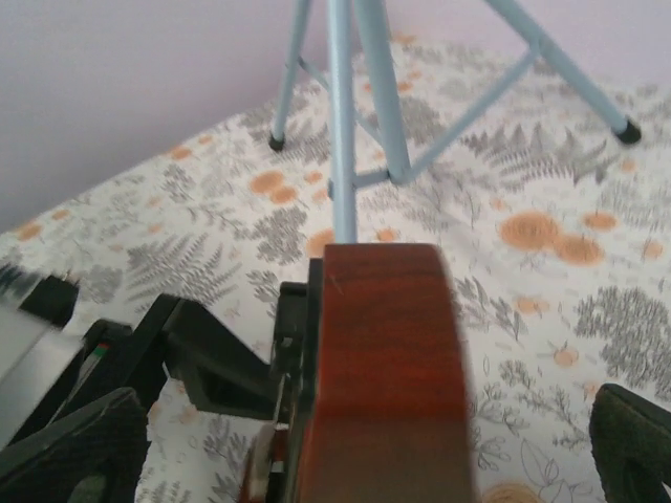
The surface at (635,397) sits 8.0cm from the camera.
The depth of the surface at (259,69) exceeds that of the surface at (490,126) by 22.4cm.
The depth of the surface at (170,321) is 19.3cm.
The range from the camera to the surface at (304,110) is 63.2cm.
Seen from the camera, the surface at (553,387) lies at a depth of 26.3cm.
